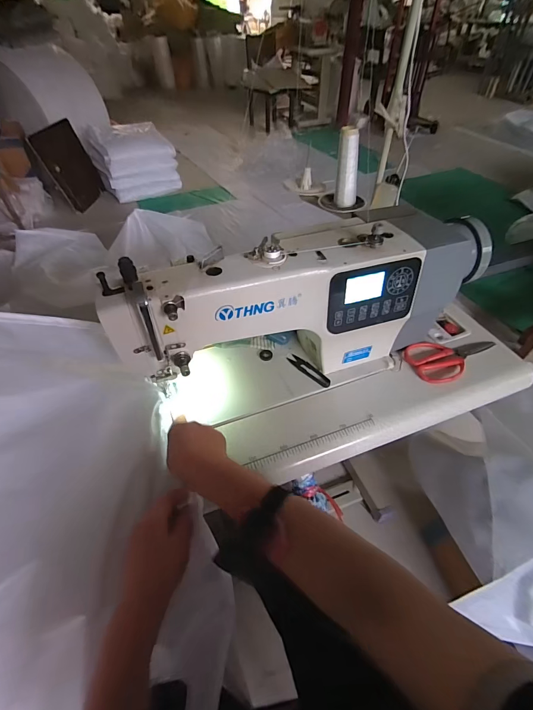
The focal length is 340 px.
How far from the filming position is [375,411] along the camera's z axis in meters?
0.56

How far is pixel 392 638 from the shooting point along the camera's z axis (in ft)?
0.94

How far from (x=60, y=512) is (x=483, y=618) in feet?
2.35

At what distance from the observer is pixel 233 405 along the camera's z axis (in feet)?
1.95

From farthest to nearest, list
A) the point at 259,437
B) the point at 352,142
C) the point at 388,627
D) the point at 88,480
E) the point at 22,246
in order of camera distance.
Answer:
the point at 22,246
the point at 352,142
the point at 259,437
the point at 88,480
the point at 388,627

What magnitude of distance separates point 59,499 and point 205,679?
0.26 metres

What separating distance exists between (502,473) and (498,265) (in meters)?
1.52

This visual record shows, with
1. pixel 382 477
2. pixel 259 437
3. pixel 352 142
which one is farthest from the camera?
pixel 382 477

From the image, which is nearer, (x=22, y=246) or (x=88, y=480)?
(x=88, y=480)

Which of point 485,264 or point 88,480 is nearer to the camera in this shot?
point 88,480

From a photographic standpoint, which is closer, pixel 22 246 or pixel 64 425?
pixel 64 425

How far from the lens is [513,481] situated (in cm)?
65.1

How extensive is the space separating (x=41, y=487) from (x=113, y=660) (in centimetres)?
20.7

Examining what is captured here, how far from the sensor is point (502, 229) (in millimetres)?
2318

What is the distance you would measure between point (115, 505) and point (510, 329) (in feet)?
6.30

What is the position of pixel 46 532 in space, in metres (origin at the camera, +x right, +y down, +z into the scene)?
(-0.249, 0.201, 0.387)

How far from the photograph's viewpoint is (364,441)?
55.0cm

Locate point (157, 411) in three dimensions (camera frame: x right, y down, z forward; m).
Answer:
(-0.178, 0.092, 0.559)

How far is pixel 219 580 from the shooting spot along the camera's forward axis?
40.6 cm

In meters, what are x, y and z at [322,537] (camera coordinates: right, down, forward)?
(0.056, 0.180, 0.338)

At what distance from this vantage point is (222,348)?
2.197ft

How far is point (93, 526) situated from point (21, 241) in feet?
5.05

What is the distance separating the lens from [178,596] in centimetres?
39.1
